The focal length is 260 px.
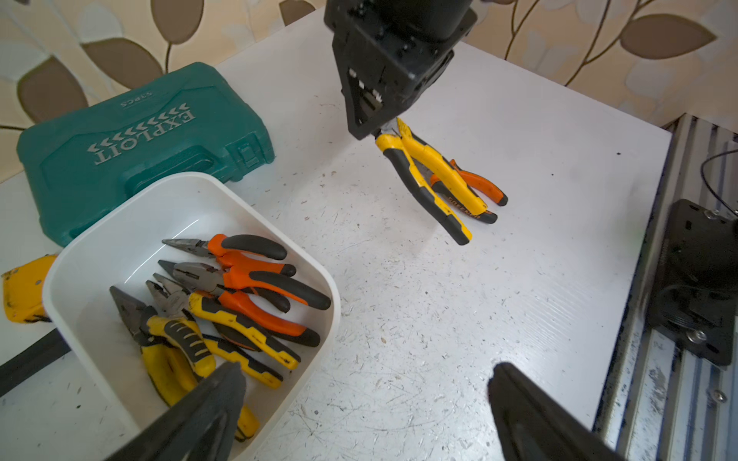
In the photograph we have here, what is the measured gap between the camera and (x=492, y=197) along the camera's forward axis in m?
0.341

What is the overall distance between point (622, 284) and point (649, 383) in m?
0.096

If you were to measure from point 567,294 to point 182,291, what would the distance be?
41.0 cm

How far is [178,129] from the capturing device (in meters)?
0.320

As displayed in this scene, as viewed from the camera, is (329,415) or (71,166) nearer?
(329,415)

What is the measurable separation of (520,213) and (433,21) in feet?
0.899

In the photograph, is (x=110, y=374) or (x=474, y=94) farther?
(x=474, y=94)

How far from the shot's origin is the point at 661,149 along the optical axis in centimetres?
40.2

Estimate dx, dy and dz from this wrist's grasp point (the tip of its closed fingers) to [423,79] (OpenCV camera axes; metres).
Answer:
(0.033, -0.133, 0.058)

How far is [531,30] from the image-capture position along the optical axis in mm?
511

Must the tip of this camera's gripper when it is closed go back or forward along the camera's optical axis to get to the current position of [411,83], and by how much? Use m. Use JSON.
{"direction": "forward", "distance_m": 0.050}

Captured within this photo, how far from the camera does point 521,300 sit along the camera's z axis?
0.942ft

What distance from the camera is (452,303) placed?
11.14 inches

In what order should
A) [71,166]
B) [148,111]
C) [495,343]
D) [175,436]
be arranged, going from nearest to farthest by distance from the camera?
[175,436] → [495,343] → [71,166] → [148,111]

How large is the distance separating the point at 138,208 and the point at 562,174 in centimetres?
53.1

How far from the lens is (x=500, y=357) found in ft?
0.854

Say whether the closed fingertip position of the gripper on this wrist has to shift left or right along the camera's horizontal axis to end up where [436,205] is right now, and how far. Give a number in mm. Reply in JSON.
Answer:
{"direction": "right", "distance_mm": 59}

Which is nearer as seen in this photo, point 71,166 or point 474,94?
point 71,166

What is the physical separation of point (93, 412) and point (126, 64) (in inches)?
17.73

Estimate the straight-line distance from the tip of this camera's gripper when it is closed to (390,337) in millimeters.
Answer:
181

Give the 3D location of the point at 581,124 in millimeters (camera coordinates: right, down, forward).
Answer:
(352, -161, 424)

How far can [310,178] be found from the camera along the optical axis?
356 millimetres

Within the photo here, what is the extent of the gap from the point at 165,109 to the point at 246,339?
0.985 feet

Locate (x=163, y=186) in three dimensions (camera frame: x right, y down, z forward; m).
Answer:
(-0.214, -0.041, 0.269)

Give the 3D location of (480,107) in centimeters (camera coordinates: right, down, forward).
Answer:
(19.0, -19.2, 43.6)

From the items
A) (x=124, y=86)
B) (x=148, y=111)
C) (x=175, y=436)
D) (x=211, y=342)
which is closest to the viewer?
(x=175, y=436)

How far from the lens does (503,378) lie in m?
0.087
